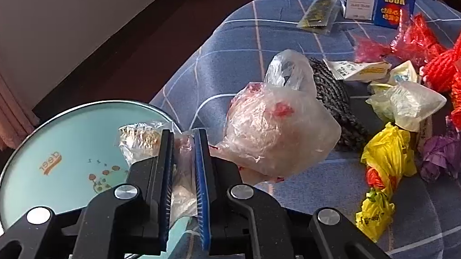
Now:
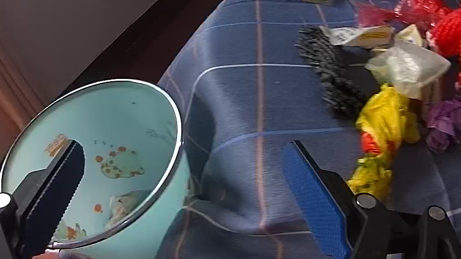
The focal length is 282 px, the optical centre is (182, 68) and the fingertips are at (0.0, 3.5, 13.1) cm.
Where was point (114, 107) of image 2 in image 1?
[111, 128]
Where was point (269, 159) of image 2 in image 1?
[279, 189]
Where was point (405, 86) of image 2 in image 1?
[406, 120]
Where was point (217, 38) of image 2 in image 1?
[219, 63]
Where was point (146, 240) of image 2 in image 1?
out of view
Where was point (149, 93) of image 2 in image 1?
[150, 116]
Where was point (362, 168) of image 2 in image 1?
[370, 201]
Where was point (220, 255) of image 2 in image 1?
out of view
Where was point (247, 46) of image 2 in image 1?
[250, 74]
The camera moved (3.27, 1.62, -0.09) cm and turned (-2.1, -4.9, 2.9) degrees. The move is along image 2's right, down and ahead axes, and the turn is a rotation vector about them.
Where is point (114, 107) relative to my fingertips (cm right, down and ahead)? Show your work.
In image 1: (111, 128)
Lens distortion: small
With the camera's turn undone = (111, 128) rotated by (2.1, 4.9, -2.9) degrees = (139, 119)
Disparity in x = 139 - 114 = 25 px
Pixels from centre = 139 - 182 = -43 px
Depth = (focal length · move right - pixels from centre · move ahead) / disparity = (282 · 3.27 - (-43) · (-0.09)) / 25 = (922.14 - 3.87) / 25 = 918.27 / 25 = 36.7 cm
Right of the camera ≈ -9.1 cm
Down from the camera ≈ 5.2 cm
From the fingertips = (right, down, depth) - fingertips = (-9.1, 5.2, 36.7) - (0.0, 3.5, 13.1) = (-9.1, 1.7, 23.6) cm
Between the fingers? no
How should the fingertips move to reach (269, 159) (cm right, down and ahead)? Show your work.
In image 1: (279, 189)
Lens distortion: too large to triangulate
Depth ≈ 19.4 cm
Right of the camera ≈ 6.4 cm
Down from the camera ≈ 6.7 cm
From the fingertips = (right, down, depth) - fingertips = (6.4, 6.7, 19.4) - (0.0, 3.5, 13.1) = (6.4, 3.2, 6.3) cm
Between the fingers? no
